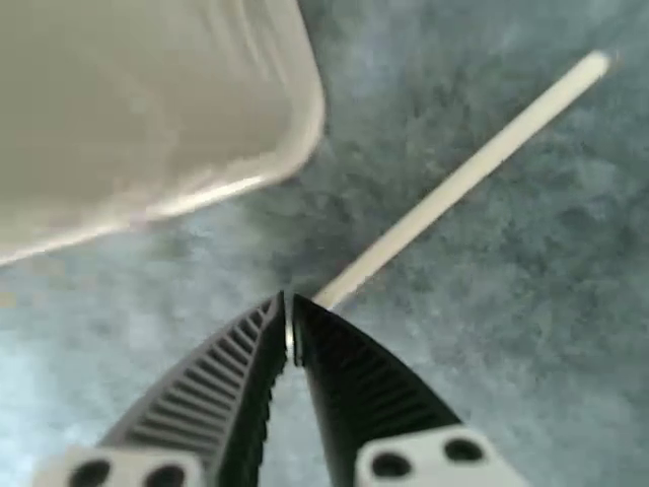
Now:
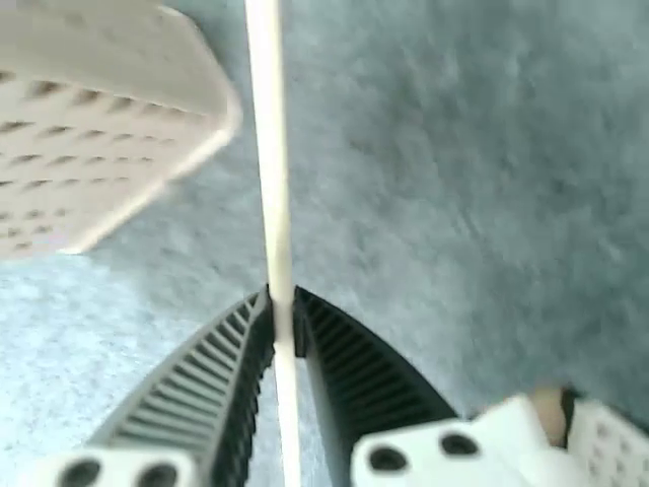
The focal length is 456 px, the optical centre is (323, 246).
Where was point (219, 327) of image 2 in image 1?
on the gripper
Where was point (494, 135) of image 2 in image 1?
out of view
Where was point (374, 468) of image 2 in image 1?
on the gripper
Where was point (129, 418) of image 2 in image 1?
on the gripper
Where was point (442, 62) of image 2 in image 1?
out of view
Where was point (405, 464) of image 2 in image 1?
on the gripper
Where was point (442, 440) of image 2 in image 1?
on the gripper
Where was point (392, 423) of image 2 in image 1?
on the gripper
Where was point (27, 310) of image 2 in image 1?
out of view
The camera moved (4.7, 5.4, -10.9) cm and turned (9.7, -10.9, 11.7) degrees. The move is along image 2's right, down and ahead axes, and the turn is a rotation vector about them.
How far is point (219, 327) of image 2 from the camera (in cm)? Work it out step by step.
Same point in image 1: it moves with the camera, so can't triangulate
Depth ~ 11.2 cm
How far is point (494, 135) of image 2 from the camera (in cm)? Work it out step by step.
Same point in image 1: out of view, so can't triangulate
Depth ~ 19.8 cm
